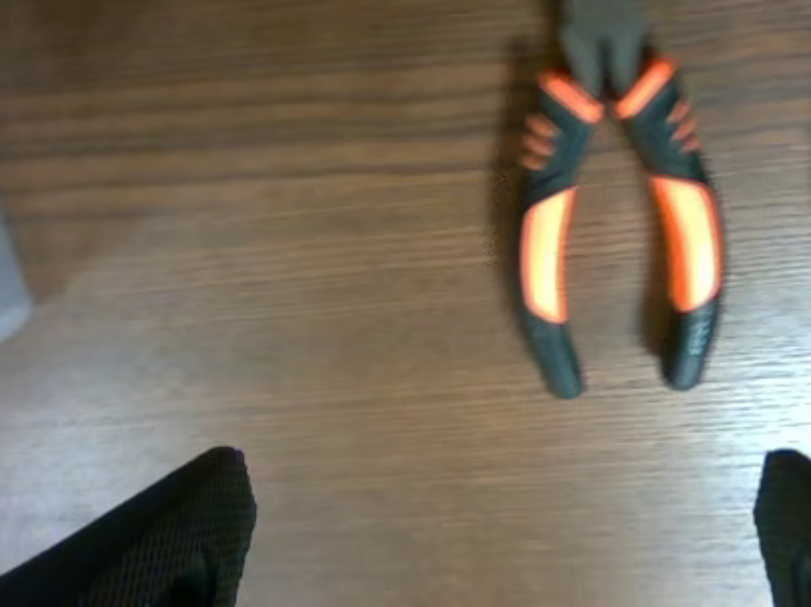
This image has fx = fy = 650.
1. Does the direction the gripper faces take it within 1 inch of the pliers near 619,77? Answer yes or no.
no
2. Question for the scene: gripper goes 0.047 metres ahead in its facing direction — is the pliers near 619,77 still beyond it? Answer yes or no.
yes
